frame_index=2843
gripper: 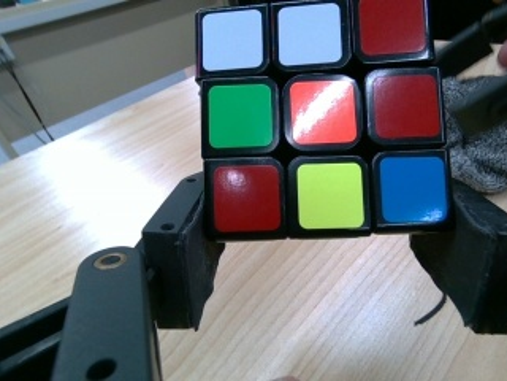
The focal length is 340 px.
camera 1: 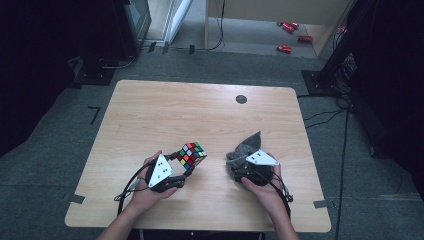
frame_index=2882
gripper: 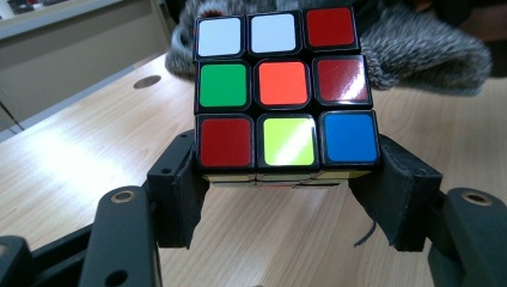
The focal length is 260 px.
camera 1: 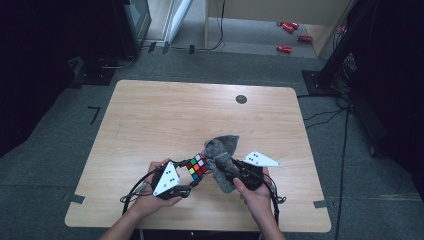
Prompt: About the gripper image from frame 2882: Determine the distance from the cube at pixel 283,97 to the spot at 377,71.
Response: The distance is about 3.1in.

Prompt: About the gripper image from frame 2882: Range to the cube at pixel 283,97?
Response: It's about 3.4in away.

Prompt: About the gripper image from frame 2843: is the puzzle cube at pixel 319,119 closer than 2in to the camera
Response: no

